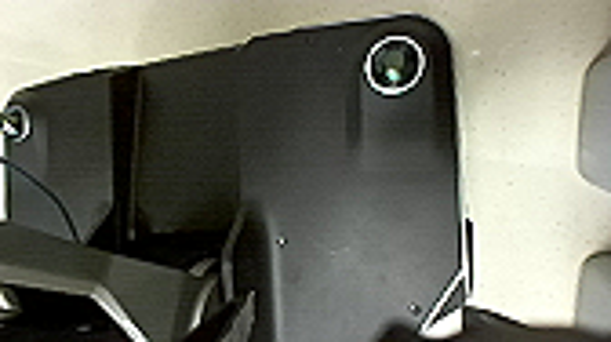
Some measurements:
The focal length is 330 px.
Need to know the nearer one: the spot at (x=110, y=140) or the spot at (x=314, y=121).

The spot at (x=314, y=121).

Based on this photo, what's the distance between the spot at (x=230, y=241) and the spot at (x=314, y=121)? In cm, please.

15.2 centimetres.

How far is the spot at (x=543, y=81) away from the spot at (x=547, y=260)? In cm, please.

28.1 centimetres.

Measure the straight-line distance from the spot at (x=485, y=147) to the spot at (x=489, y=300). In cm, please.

25.7 centimetres.

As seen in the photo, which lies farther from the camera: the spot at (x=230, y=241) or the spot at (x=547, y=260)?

The spot at (x=547, y=260).

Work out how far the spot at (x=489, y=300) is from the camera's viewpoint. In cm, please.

55.1 centimetres.

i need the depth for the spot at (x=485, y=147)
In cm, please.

53.5 centimetres.

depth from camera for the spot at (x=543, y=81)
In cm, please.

50.4 centimetres.

